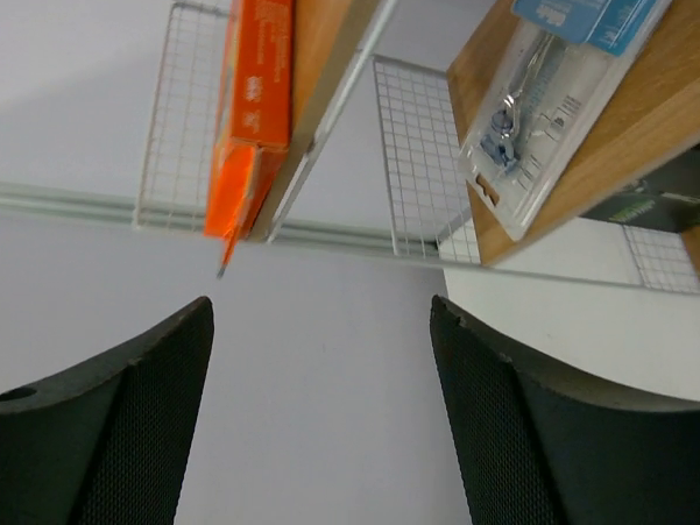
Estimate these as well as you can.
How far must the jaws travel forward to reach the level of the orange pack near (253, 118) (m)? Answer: around 0.081 meters
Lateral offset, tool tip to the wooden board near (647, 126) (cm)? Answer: right: 15.6 centimeters
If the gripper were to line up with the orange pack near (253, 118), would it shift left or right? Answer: left
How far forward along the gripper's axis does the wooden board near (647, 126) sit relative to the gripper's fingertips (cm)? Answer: around 10.1 centimeters
